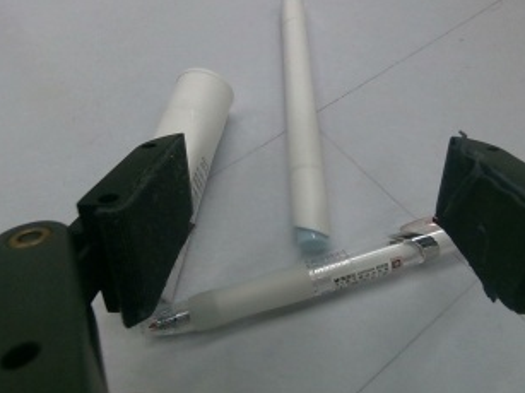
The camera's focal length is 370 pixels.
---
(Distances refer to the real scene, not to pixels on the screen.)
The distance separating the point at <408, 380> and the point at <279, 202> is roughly 0.07 metres.
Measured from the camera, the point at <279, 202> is 0.14 metres away.
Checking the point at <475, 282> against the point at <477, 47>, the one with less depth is the point at <475, 282>.
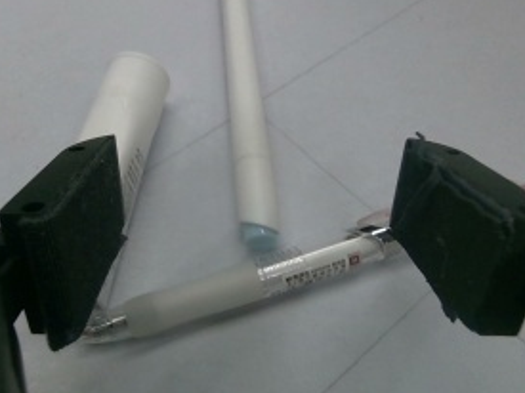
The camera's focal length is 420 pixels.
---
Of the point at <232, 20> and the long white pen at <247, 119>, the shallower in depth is the long white pen at <247, 119>.
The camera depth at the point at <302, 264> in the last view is 0.12 metres.
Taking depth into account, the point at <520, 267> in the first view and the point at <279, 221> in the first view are 0.08 metres apart.
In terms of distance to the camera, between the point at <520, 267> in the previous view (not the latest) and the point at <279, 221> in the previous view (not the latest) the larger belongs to the point at <279, 221> in the previous view (not the latest).
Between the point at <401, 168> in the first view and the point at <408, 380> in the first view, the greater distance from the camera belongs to the point at <401, 168> in the first view.
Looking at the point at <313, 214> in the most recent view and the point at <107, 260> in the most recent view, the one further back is the point at <313, 214> in the most recent view.
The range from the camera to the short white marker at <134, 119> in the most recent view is 0.14 metres.
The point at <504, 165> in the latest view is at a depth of 0.15 metres.
